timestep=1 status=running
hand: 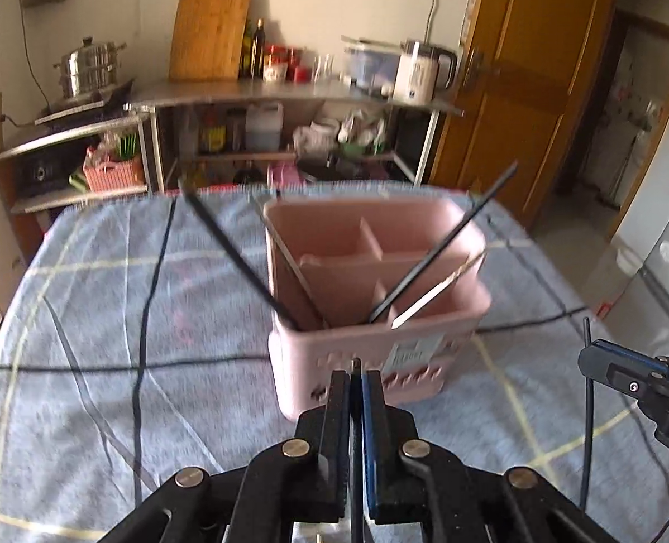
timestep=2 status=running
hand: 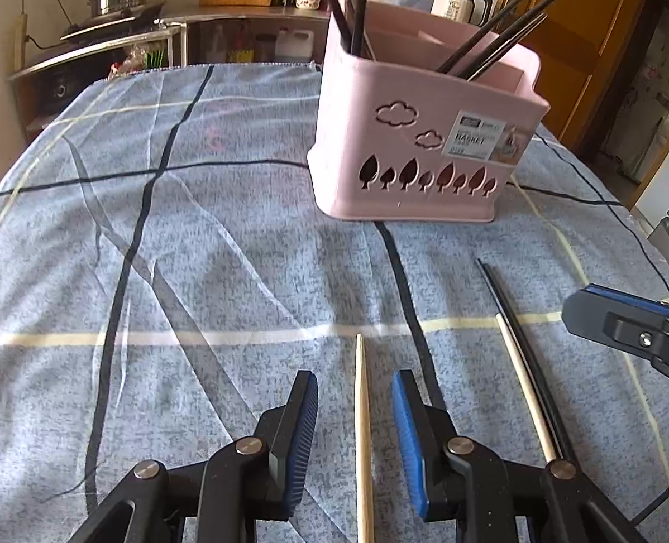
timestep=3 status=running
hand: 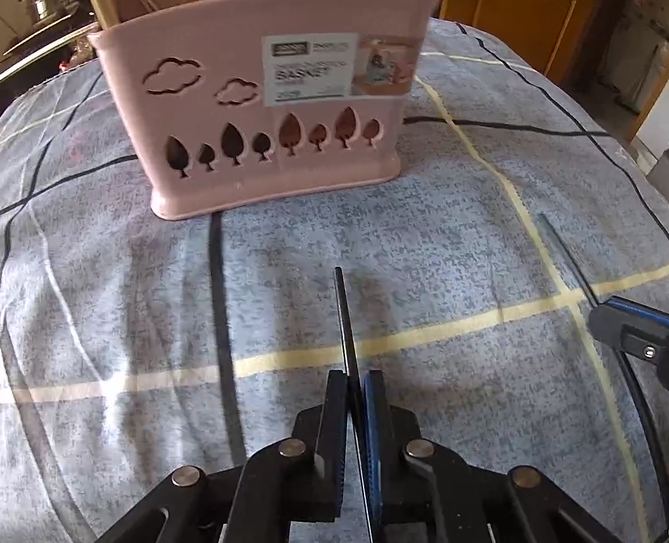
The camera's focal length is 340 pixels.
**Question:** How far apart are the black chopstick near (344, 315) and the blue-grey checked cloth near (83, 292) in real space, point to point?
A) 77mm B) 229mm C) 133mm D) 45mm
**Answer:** C) 133mm

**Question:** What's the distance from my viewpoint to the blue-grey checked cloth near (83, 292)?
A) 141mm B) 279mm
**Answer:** A) 141mm

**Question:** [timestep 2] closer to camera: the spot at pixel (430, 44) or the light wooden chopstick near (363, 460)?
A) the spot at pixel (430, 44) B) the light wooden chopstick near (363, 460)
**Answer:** B) the light wooden chopstick near (363, 460)

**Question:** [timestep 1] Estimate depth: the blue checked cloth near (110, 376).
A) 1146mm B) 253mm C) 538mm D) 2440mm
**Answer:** B) 253mm

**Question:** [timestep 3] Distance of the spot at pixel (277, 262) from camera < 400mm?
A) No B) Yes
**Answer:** B) Yes

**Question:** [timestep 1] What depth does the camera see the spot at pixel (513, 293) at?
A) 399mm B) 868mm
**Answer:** A) 399mm

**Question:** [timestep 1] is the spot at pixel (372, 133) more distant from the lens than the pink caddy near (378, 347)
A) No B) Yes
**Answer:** B) Yes

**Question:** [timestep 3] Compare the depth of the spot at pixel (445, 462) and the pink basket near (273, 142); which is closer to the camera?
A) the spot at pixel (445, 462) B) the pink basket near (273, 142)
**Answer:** A) the spot at pixel (445, 462)

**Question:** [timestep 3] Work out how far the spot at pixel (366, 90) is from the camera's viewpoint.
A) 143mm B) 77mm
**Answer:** A) 143mm

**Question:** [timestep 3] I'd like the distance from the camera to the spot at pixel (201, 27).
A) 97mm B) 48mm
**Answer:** A) 97mm

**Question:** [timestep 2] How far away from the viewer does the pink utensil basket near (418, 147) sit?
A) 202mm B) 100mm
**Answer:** A) 202mm

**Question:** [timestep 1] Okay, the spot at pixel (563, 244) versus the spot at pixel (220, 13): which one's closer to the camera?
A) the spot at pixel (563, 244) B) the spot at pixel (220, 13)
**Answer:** B) the spot at pixel (220, 13)

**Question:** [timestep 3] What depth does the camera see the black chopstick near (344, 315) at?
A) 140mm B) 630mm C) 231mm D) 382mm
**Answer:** A) 140mm

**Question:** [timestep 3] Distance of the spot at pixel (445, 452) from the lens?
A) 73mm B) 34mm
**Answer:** A) 73mm

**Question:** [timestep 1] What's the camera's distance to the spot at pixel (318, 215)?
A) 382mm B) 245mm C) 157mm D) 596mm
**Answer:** B) 245mm

